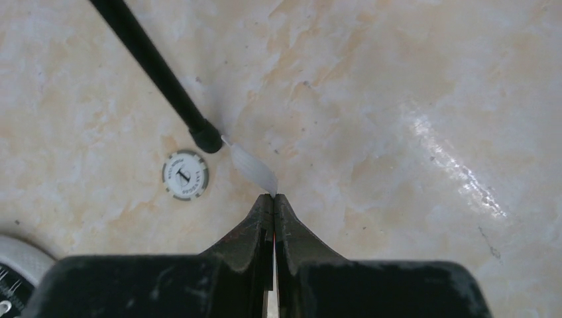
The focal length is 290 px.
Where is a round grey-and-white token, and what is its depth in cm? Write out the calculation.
Location: (184, 170)
Opposite edges: (185, 150), (185, 200)
Span in pixels = 200 - 150 = 50 px
True span ≈ 4.0 cm
Distance = focal length × true span / span in pixels = 290 × 4.0 / 50 = 23.2 cm
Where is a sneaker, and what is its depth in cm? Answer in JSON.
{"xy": [26, 263], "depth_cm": 24.3}
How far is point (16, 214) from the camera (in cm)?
27.0
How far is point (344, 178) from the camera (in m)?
0.20
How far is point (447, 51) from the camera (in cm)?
18.1
